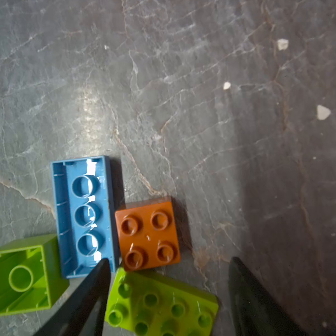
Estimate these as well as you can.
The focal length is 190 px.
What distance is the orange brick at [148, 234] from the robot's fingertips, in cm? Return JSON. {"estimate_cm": 1.9}
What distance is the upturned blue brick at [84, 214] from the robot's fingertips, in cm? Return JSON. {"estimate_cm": 5.6}
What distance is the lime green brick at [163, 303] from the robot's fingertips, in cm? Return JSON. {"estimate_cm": 3.1}
